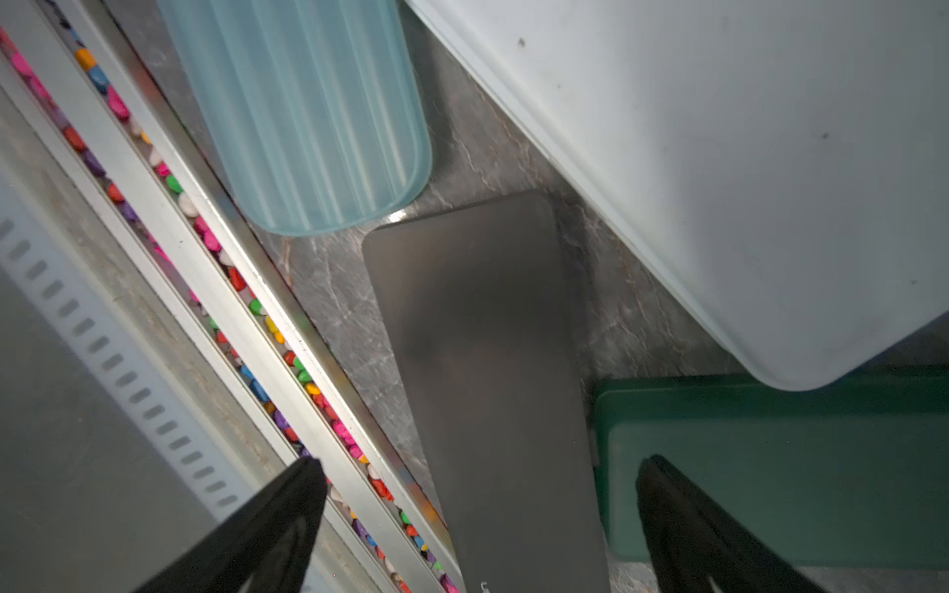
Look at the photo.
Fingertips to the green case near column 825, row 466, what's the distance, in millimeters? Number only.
125
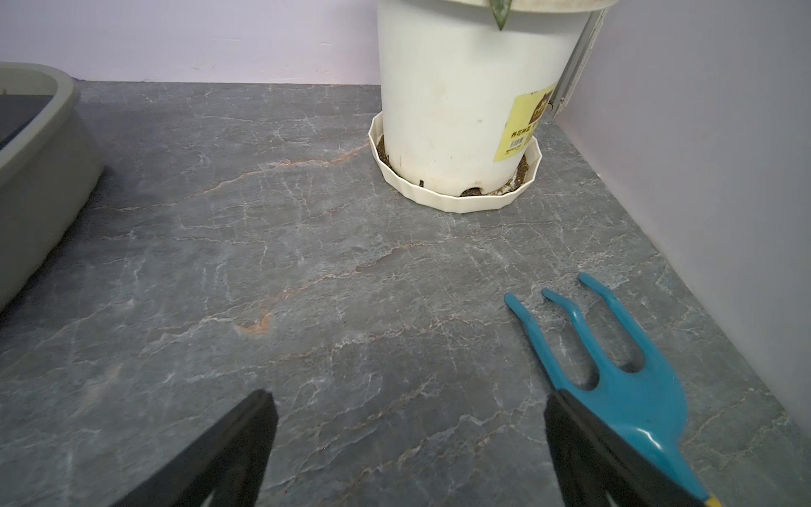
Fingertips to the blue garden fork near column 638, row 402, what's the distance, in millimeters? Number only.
137
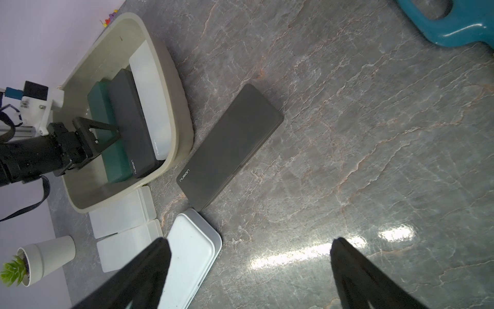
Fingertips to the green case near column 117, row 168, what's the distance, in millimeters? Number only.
359
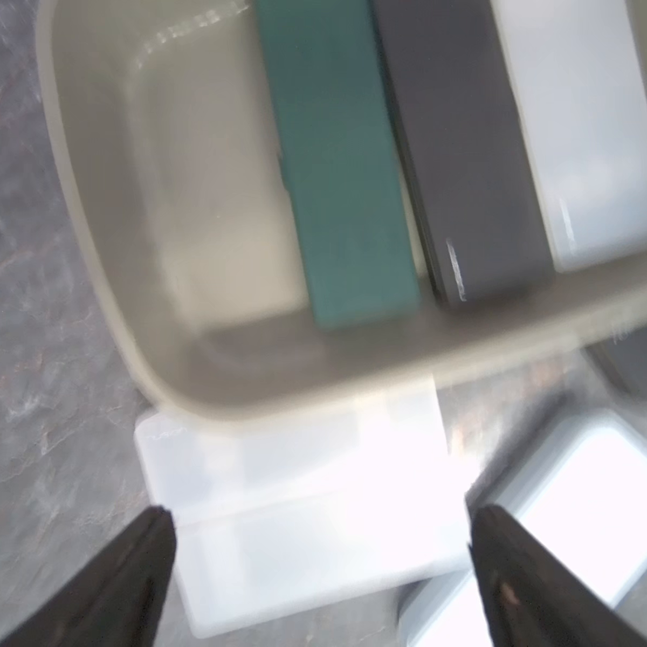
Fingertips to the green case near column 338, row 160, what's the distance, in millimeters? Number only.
188
